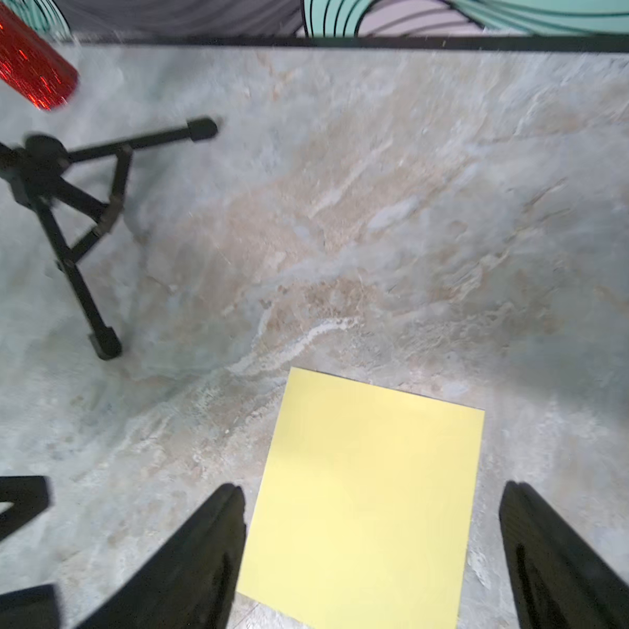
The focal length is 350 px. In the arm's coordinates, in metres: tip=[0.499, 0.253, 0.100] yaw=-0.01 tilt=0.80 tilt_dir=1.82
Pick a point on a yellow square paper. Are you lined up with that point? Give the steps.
Yellow square paper: at (357, 538)
Spot straight below the gripper: (417, 471)
Gap right in the image ≈ -0.033 m
Gap up in the image ≈ -0.032 m
Image right, in the arm's axes = (cos(yaw), sin(yaw)) = (cos(-0.01), sin(-0.01)) = (1.000, -0.010)
Image up, in the arm's axes = (-sin(yaw), cos(yaw)) = (0.010, 1.000)
Move = gap right · image right + gap up · image up = -0.033 · (1.000, -0.010) + (-0.032) · (0.010, 1.000) = (-0.033, -0.032) m
Goal = tip + move = (0.499, 0.253) + (-0.033, -0.032) = (0.466, 0.221) m
Distance to move = √((-0.033)² + (-0.032)²) = 0.046 m
Lined up (within 0.02 m)? 0.046 ≥ 0.02, so no
